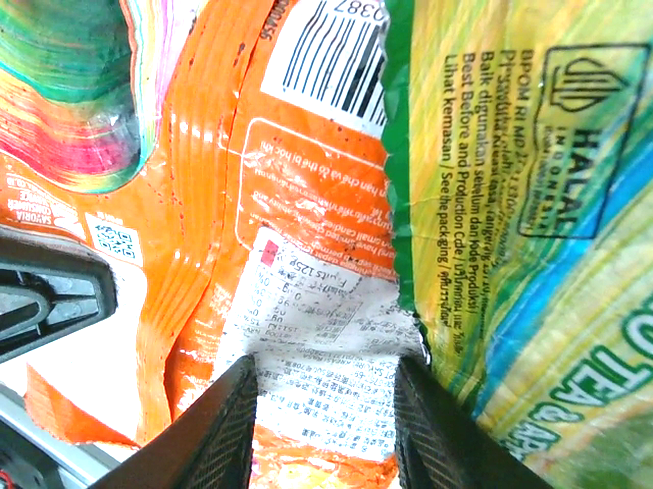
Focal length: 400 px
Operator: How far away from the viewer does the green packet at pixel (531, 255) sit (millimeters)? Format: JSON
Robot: {"value_mm": 55}
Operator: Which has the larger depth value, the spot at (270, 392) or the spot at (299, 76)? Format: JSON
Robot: {"value": "spot at (270, 392)"}
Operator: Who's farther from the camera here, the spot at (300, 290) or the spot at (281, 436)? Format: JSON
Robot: {"value": "spot at (281, 436)"}
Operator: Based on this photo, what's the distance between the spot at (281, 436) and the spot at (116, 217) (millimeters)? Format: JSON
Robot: {"value_mm": 67}
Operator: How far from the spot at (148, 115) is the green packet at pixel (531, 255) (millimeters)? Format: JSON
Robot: {"value_mm": 70}
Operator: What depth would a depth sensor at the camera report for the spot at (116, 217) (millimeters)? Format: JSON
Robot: {"value_mm": 91}
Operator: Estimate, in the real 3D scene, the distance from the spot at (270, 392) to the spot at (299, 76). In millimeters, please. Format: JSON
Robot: {"value_mm": 73}
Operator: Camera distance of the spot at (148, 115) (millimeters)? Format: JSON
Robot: {"value_mm": 76}
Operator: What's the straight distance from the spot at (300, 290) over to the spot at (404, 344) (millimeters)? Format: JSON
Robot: {"value_mm": 26}
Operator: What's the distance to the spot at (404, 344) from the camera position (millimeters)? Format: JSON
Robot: {"value_mm": 85}
